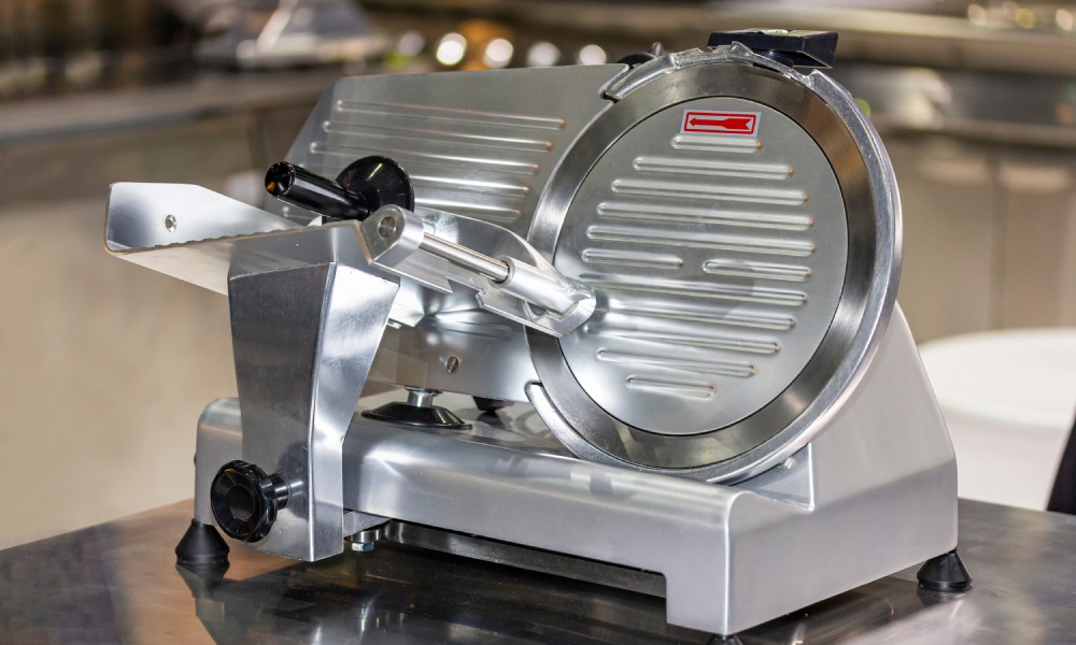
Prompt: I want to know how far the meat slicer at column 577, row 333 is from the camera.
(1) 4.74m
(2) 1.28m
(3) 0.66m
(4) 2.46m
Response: 2

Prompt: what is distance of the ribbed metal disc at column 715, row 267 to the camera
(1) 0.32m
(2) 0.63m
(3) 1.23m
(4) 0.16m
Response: 3

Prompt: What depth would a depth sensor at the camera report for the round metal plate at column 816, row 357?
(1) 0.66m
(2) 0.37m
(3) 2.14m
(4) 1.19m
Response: 4

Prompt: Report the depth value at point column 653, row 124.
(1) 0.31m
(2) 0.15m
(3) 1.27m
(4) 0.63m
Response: 3

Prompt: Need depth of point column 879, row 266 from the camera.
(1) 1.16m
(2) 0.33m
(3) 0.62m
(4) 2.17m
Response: 1

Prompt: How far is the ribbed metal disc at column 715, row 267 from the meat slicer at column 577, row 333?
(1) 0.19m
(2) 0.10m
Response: 2

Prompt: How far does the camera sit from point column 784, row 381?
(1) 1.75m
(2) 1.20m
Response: 2

